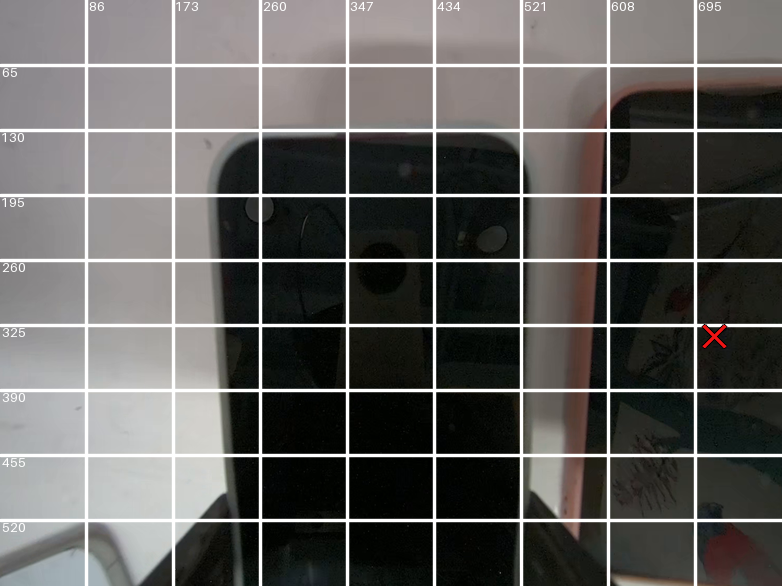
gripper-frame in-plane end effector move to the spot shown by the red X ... 107 millimetres to the right, then 31 millimetres up
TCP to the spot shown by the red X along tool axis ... 32 millimetres
